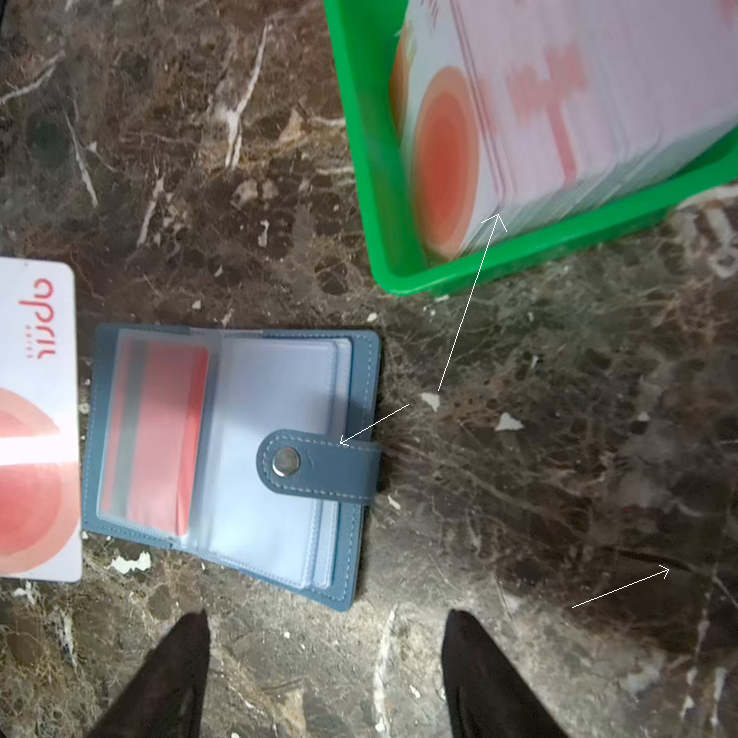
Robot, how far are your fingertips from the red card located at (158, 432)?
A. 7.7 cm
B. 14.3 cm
B.
